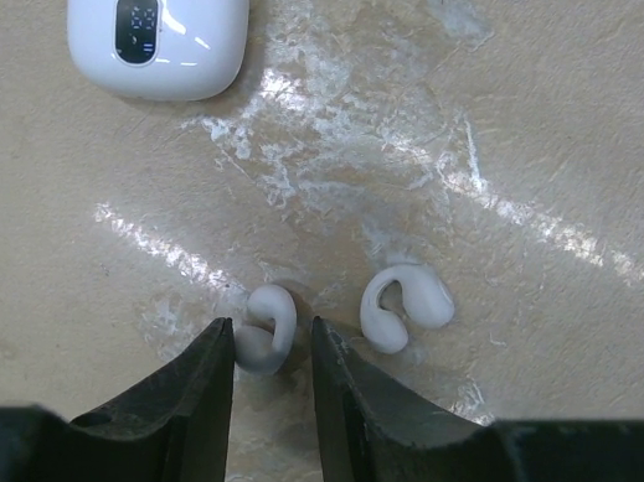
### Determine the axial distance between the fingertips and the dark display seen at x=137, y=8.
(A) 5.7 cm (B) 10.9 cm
(A)

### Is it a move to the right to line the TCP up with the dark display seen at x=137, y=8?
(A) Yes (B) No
(B)

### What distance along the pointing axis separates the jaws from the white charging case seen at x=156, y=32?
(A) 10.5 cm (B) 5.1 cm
(B)

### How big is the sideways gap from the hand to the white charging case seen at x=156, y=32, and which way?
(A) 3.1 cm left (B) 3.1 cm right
(A)

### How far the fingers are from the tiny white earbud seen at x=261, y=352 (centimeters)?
0.9 cm.

